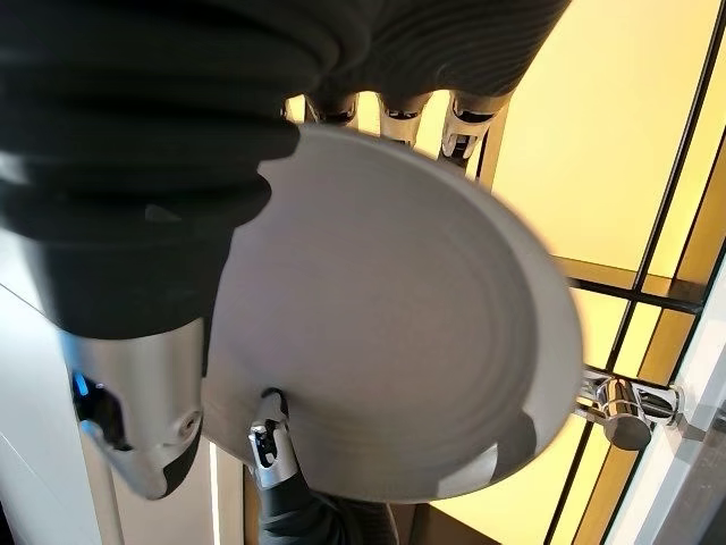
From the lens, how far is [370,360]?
0.18 m

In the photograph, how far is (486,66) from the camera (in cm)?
8.1

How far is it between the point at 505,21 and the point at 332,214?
0.08m

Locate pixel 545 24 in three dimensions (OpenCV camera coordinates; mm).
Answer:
(40, -53, 72)

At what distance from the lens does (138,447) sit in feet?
0.25

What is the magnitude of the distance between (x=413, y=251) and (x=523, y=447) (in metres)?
0.10

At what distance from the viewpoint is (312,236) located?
0.492 ft

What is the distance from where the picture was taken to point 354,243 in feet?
0.48

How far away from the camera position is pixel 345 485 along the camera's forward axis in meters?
0.21

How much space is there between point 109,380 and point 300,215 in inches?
3.55

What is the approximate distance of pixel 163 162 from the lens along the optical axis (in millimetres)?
51

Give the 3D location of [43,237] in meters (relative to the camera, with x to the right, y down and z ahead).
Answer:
(-0.042, -0.007, 0.050)

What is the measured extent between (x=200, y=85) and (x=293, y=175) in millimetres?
75

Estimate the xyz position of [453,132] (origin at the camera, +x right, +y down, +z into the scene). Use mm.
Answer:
(38, -55, 127)

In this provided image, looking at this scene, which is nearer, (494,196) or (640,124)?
(494,196)

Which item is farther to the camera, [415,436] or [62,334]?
[415,436]

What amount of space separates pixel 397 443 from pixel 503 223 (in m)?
0.15

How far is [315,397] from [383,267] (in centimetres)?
9.9

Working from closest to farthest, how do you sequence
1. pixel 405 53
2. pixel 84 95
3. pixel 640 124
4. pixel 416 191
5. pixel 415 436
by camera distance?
pixel 84 95 < pixel 405 53 < pixel 416 191 < pixel 415 436 < pixel 640 124

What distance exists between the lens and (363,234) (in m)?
0.14

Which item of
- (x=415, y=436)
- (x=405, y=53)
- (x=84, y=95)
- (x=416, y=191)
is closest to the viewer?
(x=84, y=95)

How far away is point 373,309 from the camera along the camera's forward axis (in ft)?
0.55
